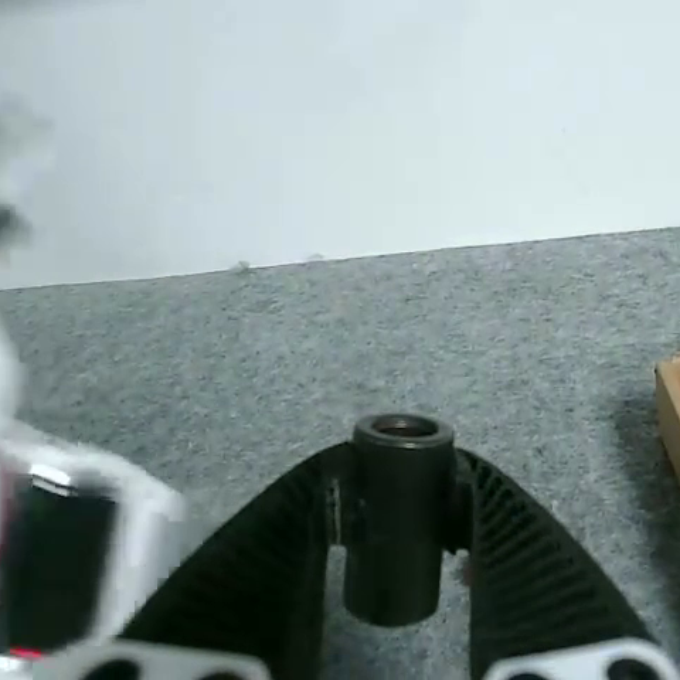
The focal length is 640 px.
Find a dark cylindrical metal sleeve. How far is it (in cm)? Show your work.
Position in the image: (404, 475)
Endpoints: (355, 517), (444, 524)
Size in pixels = sqrt((444 - 355)**2 + (524 - 517)**2) = 89 px
Actual size ~ 1.7 cm
Depth = focal length * actual size / size in pixels = 640 * 1.7 / 89 = 12.2 cm
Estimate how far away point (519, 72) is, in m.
0.384
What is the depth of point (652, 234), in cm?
41.9
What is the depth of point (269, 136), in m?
0.428
